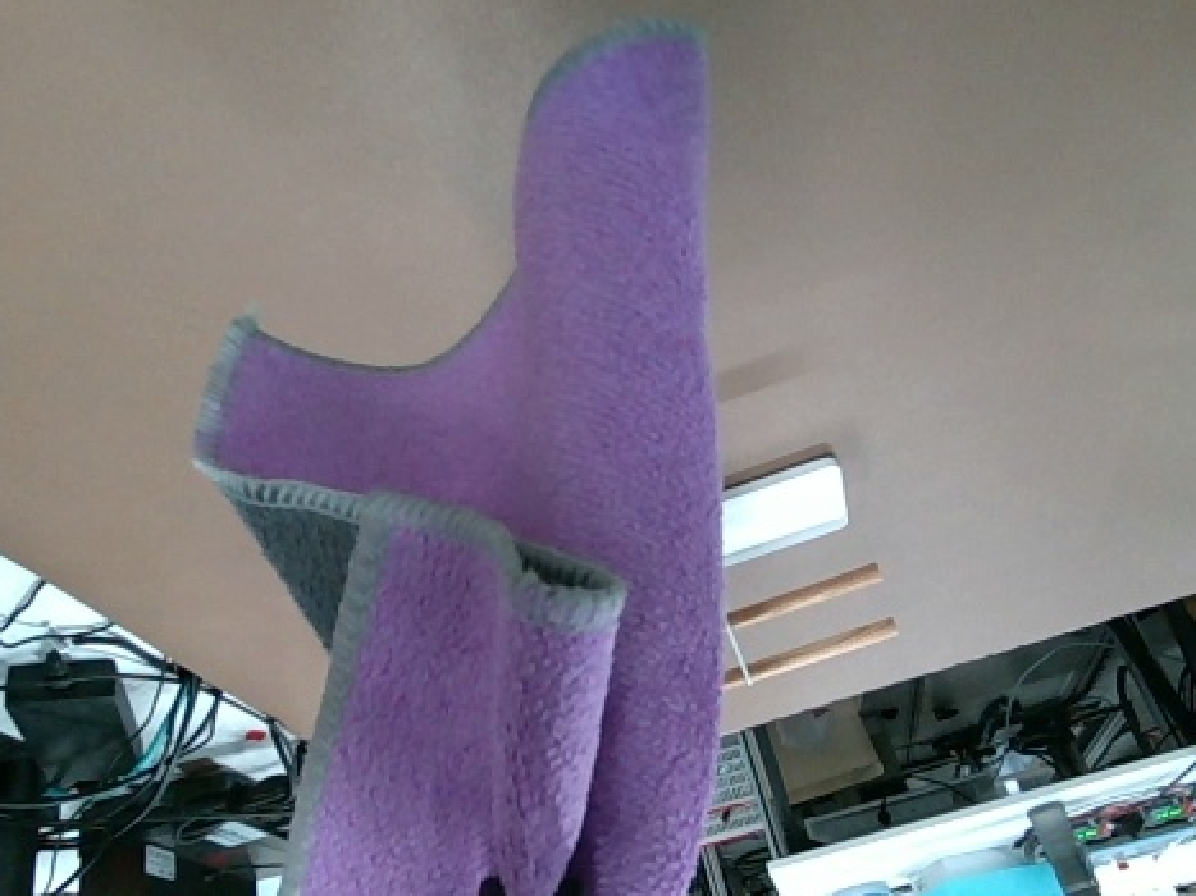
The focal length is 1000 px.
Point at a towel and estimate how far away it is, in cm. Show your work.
Location: (472, 664)
Opposite edges: (241, 514), (717, 499)
Apparent size = √((717 − 241)² + (514 − 499)²) = 476 px
Real size ≈ 7.7 cm
Depth = focal length × real size ÷ apparent size = 1000 × 7.7 ÷ 476 = 16.2 cm
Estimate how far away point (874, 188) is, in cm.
53.9
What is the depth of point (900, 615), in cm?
102.8
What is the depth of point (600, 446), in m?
0.153
